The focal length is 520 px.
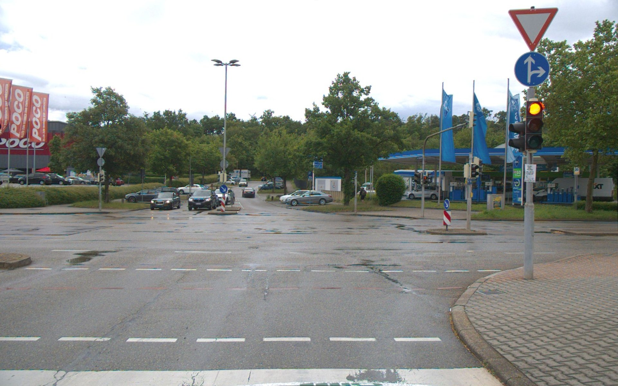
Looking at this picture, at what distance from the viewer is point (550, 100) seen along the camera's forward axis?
117 feet

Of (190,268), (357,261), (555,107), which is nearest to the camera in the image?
(190,268)

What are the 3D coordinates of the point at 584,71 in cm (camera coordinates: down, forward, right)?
(-725, 3341, 1737)

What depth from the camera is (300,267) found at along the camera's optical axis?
11.0 meters

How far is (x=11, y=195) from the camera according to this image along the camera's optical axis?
3849 cm

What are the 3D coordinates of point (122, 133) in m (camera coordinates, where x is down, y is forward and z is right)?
(-4.48, 42.88, -15.83)

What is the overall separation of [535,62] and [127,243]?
11.8 meters

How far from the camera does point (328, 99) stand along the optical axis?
44702 millimetres

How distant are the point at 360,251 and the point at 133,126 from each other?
35844 millimetres

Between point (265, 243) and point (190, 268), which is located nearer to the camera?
point (190, 268)

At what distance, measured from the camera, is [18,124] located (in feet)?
136

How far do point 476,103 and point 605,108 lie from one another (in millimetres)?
12936

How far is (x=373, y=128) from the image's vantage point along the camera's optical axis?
142ft

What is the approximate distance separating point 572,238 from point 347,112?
1095 inches

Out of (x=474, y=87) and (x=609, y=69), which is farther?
(x=474, y=87)

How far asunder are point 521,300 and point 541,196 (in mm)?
51146

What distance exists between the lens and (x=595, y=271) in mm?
9938

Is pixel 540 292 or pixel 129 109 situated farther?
pixel 129 109

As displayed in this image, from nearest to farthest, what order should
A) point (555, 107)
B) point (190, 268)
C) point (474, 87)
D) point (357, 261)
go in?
point (190, 268) < point (357, 261) < point (555, 107) < point (474, 87)

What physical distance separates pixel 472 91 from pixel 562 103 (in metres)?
8.58

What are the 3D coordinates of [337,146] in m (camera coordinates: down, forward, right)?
(-3.67, 46.58, 2.10)

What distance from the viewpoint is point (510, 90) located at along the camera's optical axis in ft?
139

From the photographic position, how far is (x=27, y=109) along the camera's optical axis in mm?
41697
